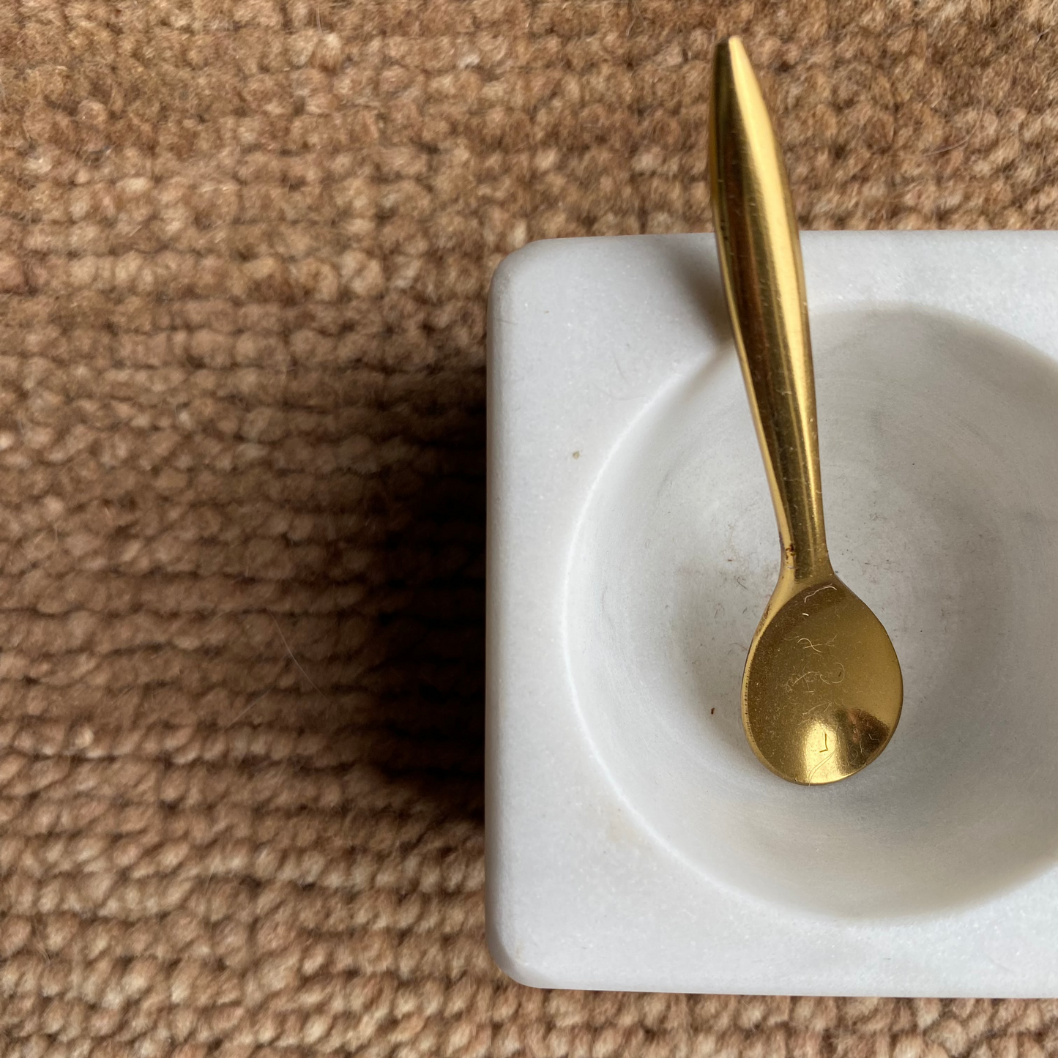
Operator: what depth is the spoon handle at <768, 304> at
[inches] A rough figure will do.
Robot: 6 inches
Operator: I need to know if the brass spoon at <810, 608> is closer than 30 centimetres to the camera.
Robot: yep
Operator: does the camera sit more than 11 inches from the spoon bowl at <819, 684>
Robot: nope
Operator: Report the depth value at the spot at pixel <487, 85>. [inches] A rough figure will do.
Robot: 8 inches
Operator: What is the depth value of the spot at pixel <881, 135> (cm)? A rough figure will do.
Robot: 20 centimetres
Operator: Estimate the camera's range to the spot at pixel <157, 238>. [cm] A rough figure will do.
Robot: 20 centimetres
